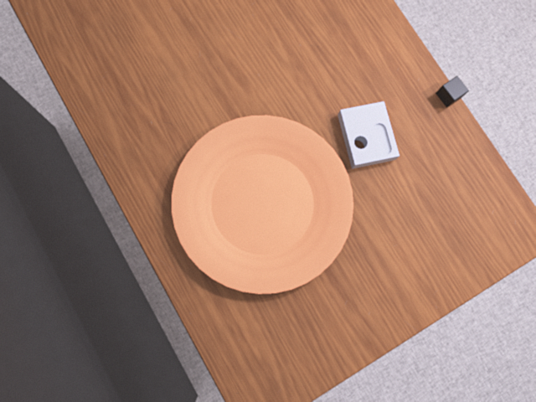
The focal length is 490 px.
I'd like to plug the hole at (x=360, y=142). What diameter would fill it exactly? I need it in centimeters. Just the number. 1.9
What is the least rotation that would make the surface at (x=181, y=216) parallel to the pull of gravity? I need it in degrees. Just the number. 75
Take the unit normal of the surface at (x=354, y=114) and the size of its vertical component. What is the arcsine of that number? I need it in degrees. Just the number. 90
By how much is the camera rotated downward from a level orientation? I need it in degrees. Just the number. 78
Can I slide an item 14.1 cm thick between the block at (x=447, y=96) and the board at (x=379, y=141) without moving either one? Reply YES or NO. NO.
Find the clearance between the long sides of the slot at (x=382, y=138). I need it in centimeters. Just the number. 1.8
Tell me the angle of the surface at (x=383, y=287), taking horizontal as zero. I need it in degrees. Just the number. 0
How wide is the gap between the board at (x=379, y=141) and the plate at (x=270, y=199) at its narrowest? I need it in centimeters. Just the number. 1.5
